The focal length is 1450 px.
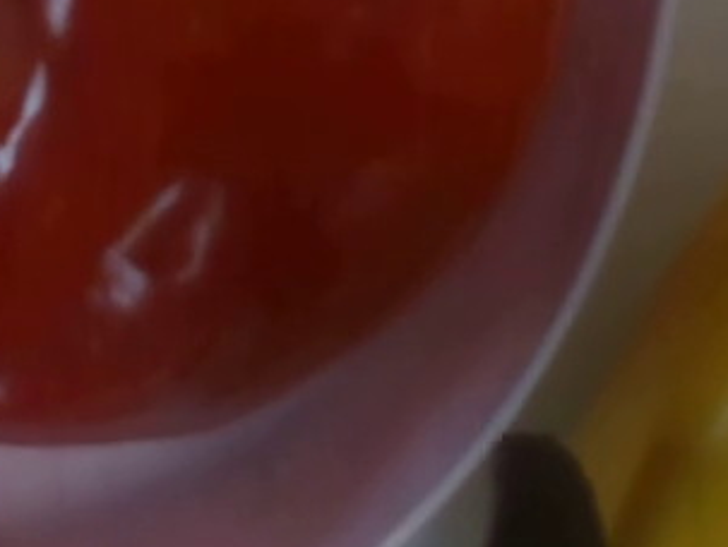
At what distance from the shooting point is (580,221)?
0.546 ft

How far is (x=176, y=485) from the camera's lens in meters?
0.19

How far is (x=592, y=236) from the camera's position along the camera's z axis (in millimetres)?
166

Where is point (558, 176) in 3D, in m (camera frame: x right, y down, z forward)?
(0.022, -0.011, 0.167)

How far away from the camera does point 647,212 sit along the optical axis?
17.2 cm

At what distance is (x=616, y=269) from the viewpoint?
175mm

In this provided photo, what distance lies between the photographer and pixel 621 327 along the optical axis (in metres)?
0.18

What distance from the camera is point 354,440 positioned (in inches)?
6.99

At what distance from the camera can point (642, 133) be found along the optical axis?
0.17 metres

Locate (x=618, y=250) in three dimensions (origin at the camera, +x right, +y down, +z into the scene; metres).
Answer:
(0.030, -0.003, 0.174)

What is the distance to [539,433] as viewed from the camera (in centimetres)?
18.1

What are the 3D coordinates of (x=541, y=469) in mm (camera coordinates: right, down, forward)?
(13, 14, 108)
